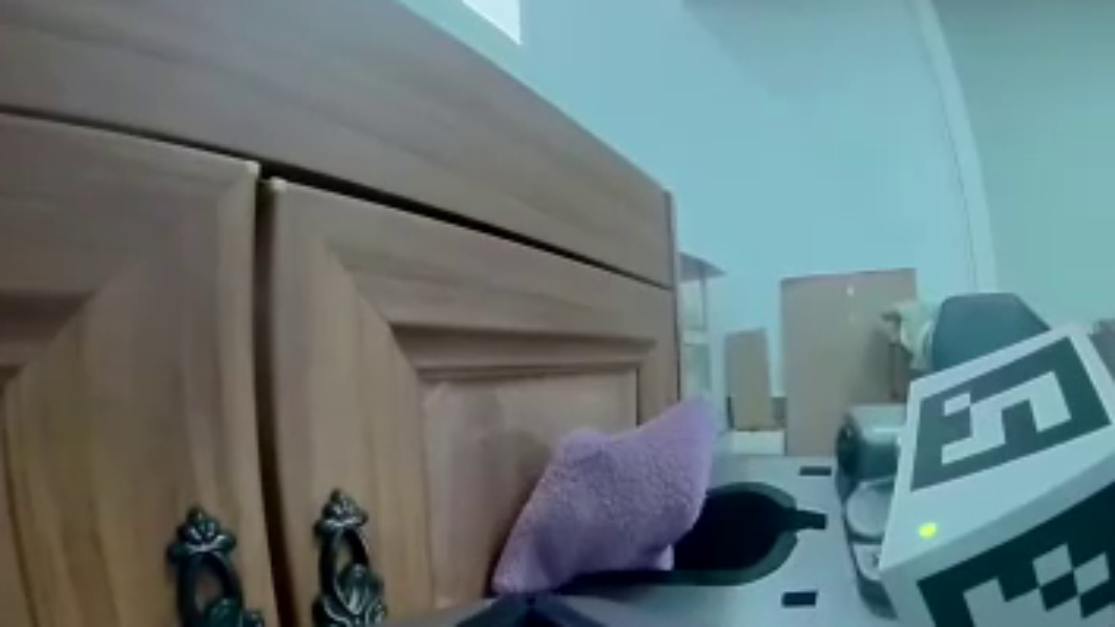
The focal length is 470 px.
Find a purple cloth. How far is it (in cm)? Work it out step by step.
Location: (612, 499)
Endpoints: (588, 428), (615, 568)
Apparent span = √((615 − 588)² + (568 − 428)²) = 143 px
Actual span ≈ 5.1 cm
Depth = focal length × actual span ÷ apparent span = 470 × 5.1 ÷ 143 = 16.8 cm
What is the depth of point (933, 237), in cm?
157.7
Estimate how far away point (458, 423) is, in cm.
15.9
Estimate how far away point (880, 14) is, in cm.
158.2
